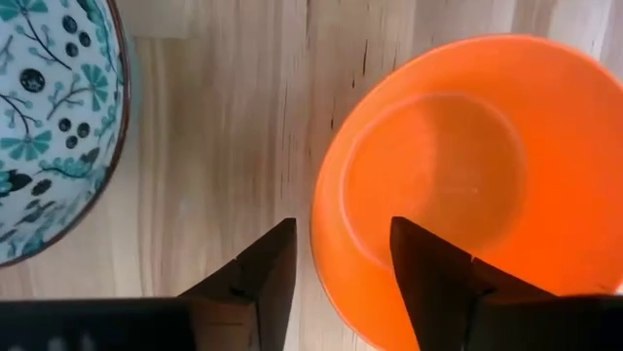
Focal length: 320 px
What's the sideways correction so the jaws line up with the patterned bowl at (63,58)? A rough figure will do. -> Best guess: 0.11 m left.
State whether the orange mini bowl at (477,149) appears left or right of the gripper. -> Right for the orange mini bowl at (477,149).
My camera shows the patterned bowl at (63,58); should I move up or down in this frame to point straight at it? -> Shift up.
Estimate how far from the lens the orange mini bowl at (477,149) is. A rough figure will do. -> Approximately 0.14 m.
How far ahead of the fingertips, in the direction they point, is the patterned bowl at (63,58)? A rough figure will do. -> Roughly 0.03 m ahead of the tips.
